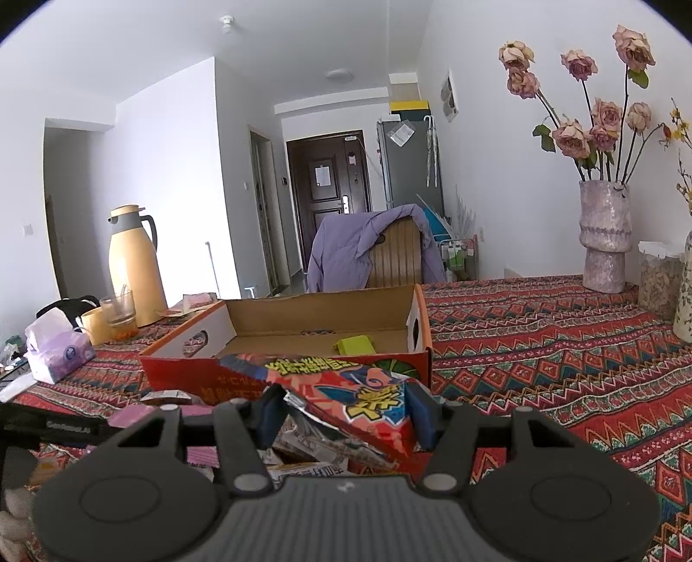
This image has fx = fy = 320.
<question>Work out which of the point at column 356, row 164 and the point at column 88, row 175 is closer to the camera. Tell me briefly.</question>
<answer>That would be the point at column 88, row 175.</answer>
<question>Where along the depth axis is the point at column 373, row 200, counting from the camera? Report lengths in meters. Tell me briefly.</question>
<answer>It's 4.6 metres away.</answer>
<question>From where the camera is, is the point at column 455, row 285 the more distant one compared to the point at column 216, row 283? Write 1 for yes and 0 for no.</question>
<answer>0</answer>
<question>Is the point at column 402, row 69 in excess of 5.8 metres from the lens? Write 1 for yes and 0 for no.</question>
<answer>0</answer>
<question>please estimate depth for the point at column 501, row 198
Report lengths in meters. Tell me briefly.</question>
<answer>1.4 metres.</answer>
